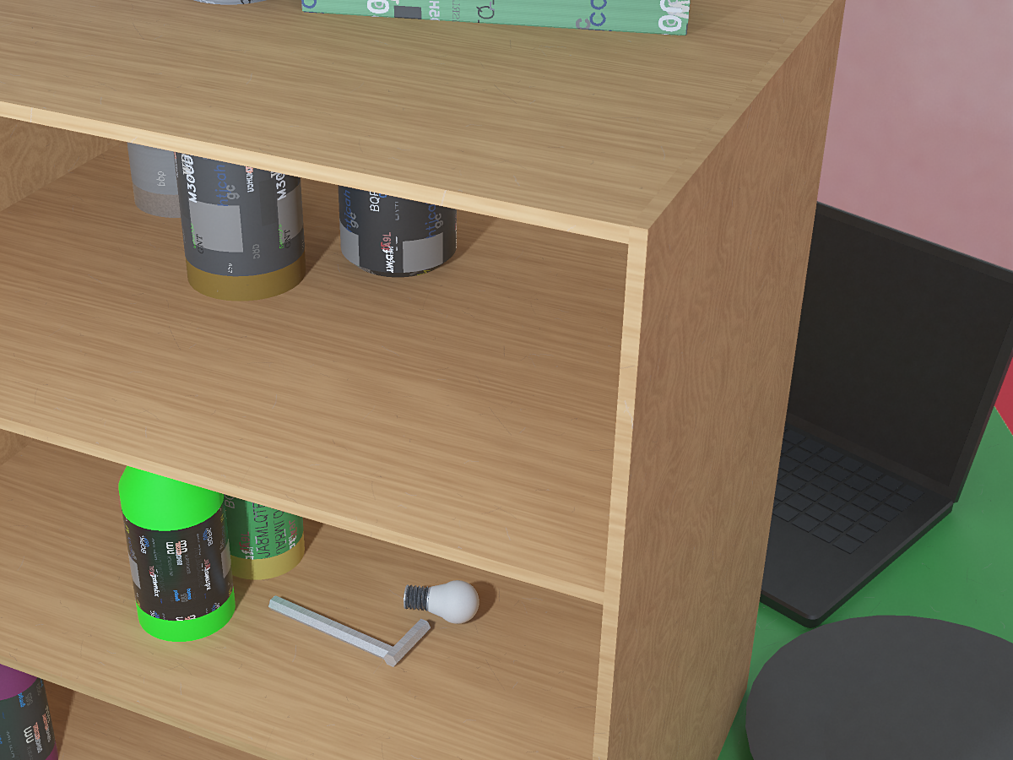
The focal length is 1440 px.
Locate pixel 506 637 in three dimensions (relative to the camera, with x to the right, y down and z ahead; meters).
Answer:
(0.000, 0.141, 0.788)

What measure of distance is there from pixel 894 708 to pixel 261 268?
0.53 m

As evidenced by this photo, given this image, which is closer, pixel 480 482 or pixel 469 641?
pixel 480 482

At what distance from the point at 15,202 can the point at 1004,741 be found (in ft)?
2.36

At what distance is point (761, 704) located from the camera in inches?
37.79

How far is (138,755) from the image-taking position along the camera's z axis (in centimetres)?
92.4

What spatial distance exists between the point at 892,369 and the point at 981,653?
0.891ft

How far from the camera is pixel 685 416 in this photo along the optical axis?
60.9 cm

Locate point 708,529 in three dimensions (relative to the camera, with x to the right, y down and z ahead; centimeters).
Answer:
(10.1, 7.4, 72.1)

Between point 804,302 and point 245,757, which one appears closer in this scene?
point 245,757

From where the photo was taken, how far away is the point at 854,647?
1.01m

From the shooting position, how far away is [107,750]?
3.043 ft

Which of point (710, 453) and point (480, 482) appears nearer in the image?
point (480, 482)

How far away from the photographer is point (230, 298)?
2.536 feet

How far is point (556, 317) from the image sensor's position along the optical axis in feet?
2.51

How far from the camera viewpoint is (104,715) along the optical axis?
3.128 feet

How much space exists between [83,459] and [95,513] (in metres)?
0.06
